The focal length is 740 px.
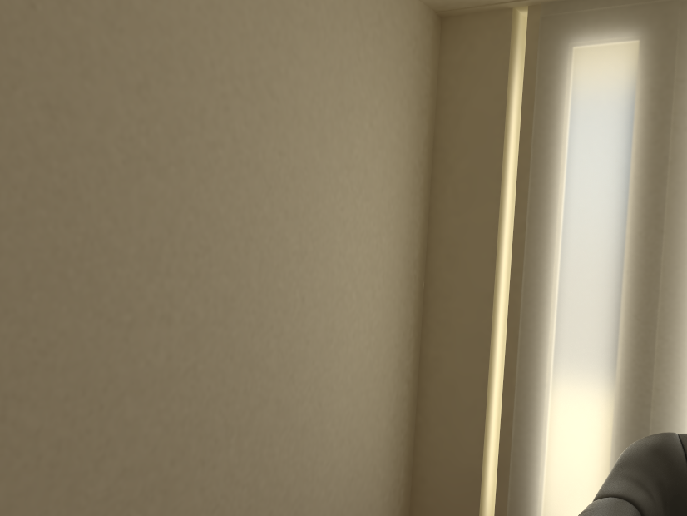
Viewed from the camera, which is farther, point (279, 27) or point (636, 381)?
point (636, 381)

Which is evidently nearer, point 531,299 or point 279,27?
point 279,27

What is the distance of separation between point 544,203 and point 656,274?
543 mm

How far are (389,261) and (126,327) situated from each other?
1464mm

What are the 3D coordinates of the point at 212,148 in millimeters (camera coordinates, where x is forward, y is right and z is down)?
(2248, -400, -333)

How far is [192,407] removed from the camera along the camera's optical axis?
2.23 m

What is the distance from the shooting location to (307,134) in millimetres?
2655

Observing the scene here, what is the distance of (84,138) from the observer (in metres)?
1.85

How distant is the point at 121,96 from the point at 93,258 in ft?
1.43

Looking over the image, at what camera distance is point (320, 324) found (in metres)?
2.79

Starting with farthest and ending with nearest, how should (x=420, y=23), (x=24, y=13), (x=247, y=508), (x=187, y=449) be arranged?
1. (x=420, y=23)
2. (x=247, y=508)
3. (x=187, y=449)
4. (x=24, y=13)

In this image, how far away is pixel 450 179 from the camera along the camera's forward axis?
346 cm

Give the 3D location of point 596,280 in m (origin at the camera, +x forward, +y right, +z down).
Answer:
(3.07, 1.05, 0.09)

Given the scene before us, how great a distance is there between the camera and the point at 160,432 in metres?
2.13

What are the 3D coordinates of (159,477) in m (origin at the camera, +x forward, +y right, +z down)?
(2.13, -0.54, 0.64)

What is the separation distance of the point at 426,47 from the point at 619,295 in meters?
1.39

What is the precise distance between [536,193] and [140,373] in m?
1.92

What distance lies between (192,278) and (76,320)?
421mm

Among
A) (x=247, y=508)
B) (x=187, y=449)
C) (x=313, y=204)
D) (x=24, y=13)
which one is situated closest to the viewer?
(x=24, y=13)

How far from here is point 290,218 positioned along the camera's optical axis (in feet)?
8.53

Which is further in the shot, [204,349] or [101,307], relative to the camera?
[204,349]

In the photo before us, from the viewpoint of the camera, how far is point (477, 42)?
3410mm

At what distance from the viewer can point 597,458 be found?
9.98ft
